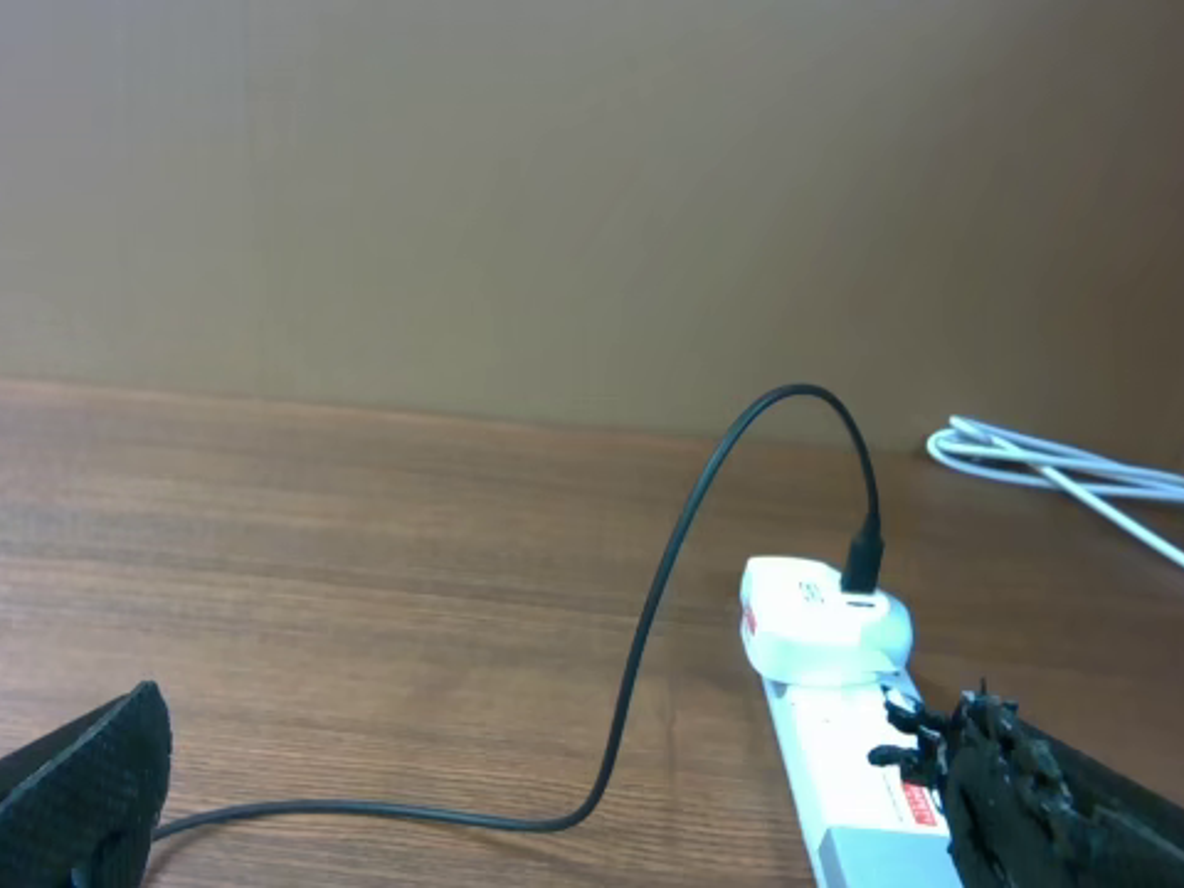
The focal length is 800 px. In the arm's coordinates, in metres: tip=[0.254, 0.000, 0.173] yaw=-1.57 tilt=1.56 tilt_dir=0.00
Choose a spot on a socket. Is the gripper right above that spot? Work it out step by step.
Socket: pixel (832, 726)
Where the gripper would land: below the image
Gap right in the image ≈ 0.127 m
Gap up in the image ≈ 0.174 m
Image right, in the arm's axes = (cos(yaw), sin(yaw)) = (cos(-1.57), sin(-1.57)) = (0.001, -1.000)
Image up, in the arm's axes = (-sin(yaw), cos(yaw)) = (1.000, 0.001)
Move = gap right × image right + gap up × image up = 0.127 × (0.001, -1.000) + 0.174 × (1.000, 0.001) = (0.174, -0.127) m
Target = tip + move = (0.254, 0.000) + (0.174, -0.127) = (0.428, -0.127) m
Length of the move = √(0.174² + (-0.127)²) = 0.215 m
Lined up (within 0.02 m)? 0.215 ≥ 0.02, so no
